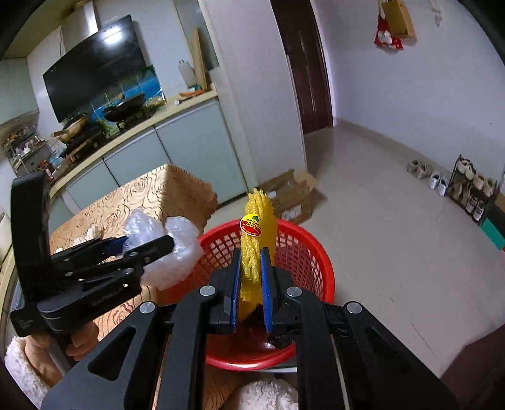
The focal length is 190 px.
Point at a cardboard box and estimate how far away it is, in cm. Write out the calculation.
Pixel: (288, 191)
Edges: (280, 174), (309, 218)
Size in the image = sqrt((309 - 280)^2 + (218 - 174)^2) = 53 px
Physical size ≈ 29.9 cm
Distance from the camera = focal length * physical size / size in the image = 190 * 29.9 / 53 = 107.2 cm
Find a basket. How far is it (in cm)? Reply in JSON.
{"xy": [299, 254], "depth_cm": 25.9}
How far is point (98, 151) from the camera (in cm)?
81.6
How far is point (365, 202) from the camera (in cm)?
108.7
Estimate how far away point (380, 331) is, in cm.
4.9
